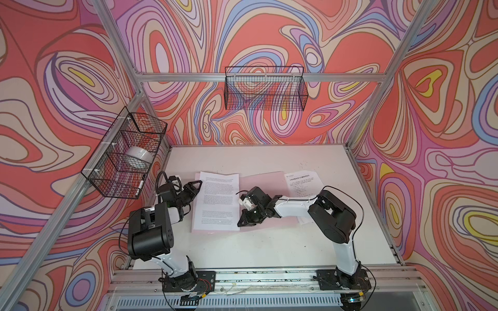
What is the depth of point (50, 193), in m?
0.539
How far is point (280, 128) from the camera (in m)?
1.200
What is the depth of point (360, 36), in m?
0.819
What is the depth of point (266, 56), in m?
0.887
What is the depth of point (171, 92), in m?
0.998
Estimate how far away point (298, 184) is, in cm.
104.4
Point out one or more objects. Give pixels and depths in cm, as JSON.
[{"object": "white tape roll", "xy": [135, 155], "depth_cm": 72.0}, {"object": "aluminium mounting rail", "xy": [403, 280], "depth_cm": 76.7}]
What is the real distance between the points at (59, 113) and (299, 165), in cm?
104.3
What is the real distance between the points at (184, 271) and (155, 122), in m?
0.633
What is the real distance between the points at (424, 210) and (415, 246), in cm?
16.7
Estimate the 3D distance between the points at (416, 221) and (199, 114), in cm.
115.0
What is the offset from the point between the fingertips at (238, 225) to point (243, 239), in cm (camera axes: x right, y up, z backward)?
2.4, -5.6, 2.8
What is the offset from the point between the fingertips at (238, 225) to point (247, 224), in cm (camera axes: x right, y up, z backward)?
4.4, 3.0, 8.8
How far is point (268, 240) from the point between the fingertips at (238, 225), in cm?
15.2
